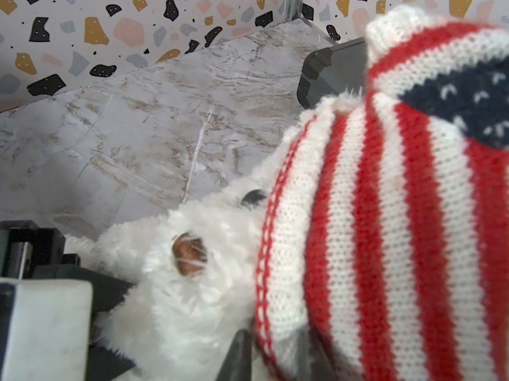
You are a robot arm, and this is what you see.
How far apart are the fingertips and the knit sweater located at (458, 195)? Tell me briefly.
Approximately 6.5 cm.
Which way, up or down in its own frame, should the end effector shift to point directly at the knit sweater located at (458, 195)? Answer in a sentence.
The gripper should go up.
